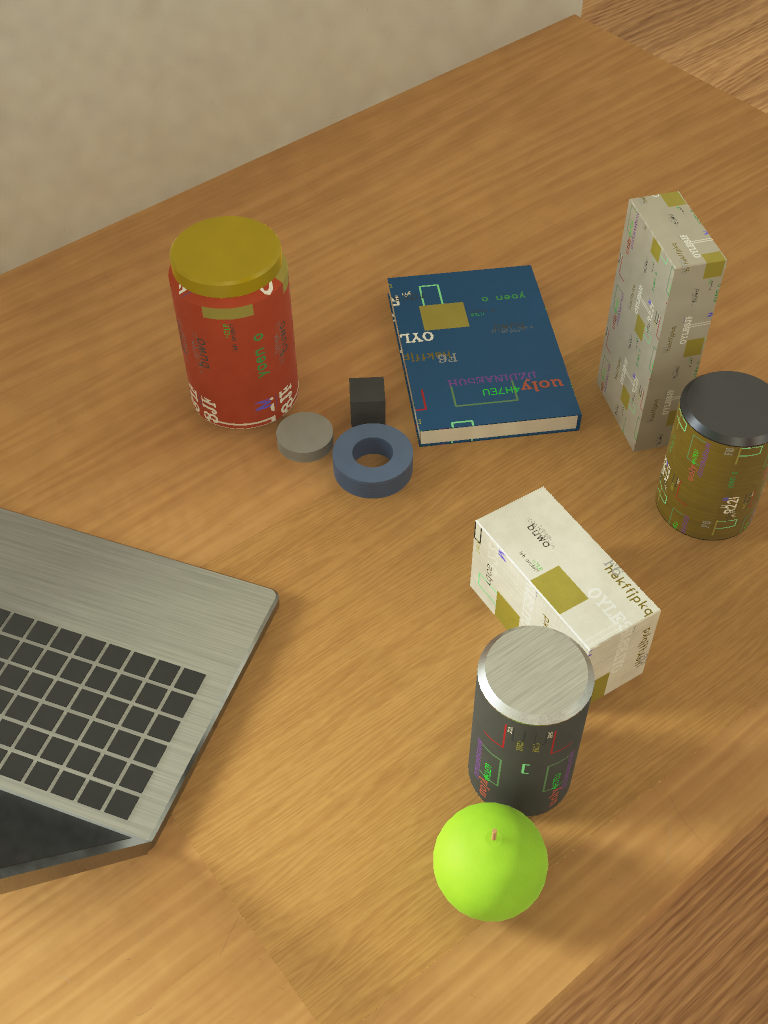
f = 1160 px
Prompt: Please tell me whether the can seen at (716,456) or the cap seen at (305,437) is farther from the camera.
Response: the cap

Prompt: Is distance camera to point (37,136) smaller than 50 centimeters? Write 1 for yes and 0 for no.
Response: 0

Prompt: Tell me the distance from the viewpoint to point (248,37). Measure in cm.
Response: 110.1 centimeters

